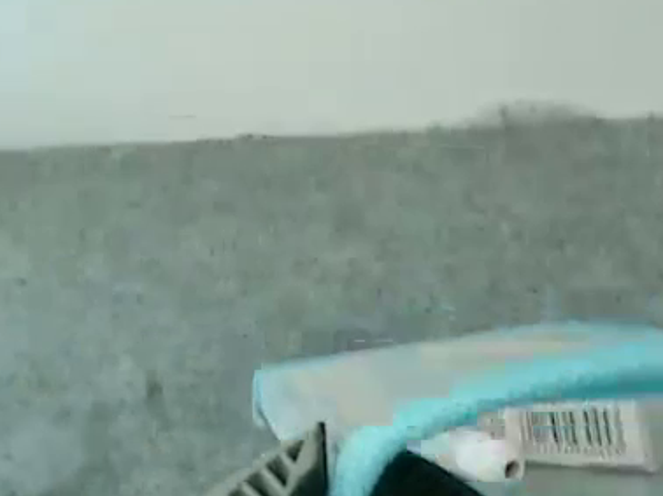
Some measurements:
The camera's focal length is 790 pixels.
point <169, 279> depth value ... 34 centimetres
point <625, 34> depth estimate ... 42 centimetres
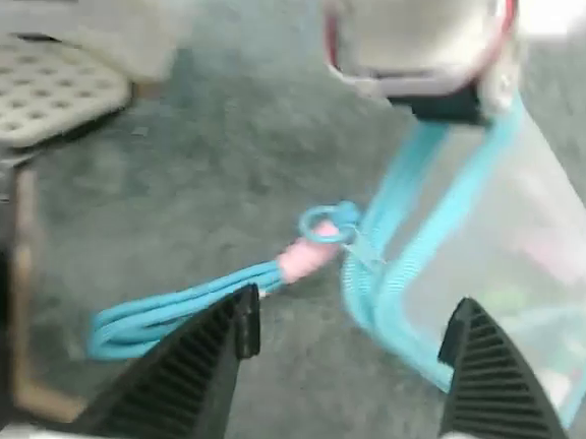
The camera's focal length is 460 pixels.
point <368, 401> depth value ... 25 centimetres
point <574, 188> depth estimate ... 31 centimetres
